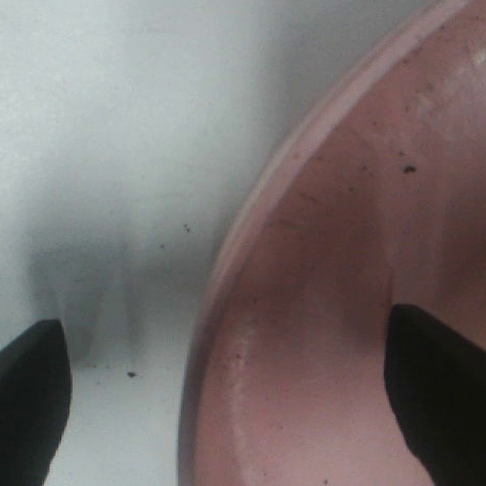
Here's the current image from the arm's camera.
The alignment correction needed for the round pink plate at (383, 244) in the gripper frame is 4 centimetres right and 2 centimetres up.
